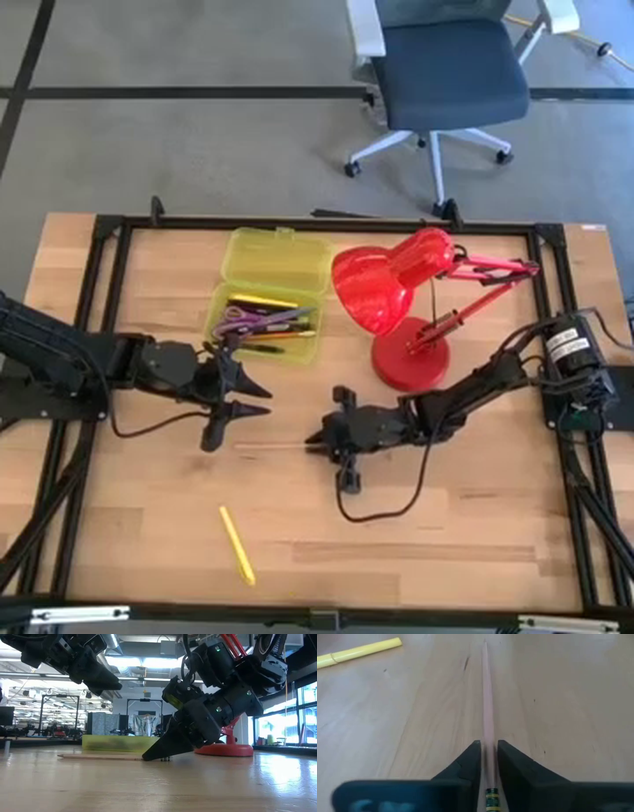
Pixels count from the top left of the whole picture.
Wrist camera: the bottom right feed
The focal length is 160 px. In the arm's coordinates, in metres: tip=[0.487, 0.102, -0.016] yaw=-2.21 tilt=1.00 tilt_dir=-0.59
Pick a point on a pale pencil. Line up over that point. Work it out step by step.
Pale pencil: at (487, 728)
Going straight down, the gripper lands at: (490, 749)
Error right in the picture ~ -0.002 m
Error up in the picture ~ 0.010 m
Picture right, in the arm's axes = (cos(yaw), sin(yaw)) = (cos(-2.21), sin(-2.21)) = (-0.597, -0.803)
Picture up, in the arm's axes = (-sin(yaw), cos(yaw)) = (0.803, -0.597)
Move = error right * picture right + error up * picture up = -0.002 * (-0.597, -0.803) + 0.010 * (0.803, -0.597) = (0.009, -0.004) m
Target = tip + move = (0.487, 0.102) + (0.009, -0.004) = (0.496, 0.098) m
Distance to move = sqrt(0.009**2 + (-0.004)**2) = 0.010 m
Lined up before moving (within 0.02 m)? 0.010 < 0.02, so yes
